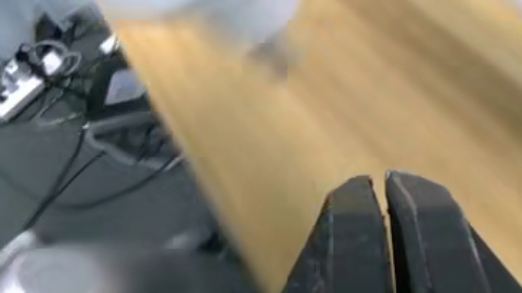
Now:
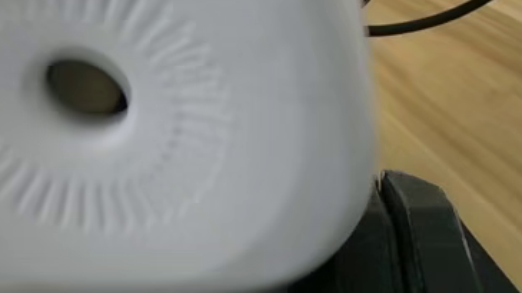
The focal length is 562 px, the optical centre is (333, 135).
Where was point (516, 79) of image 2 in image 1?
[346, 10]
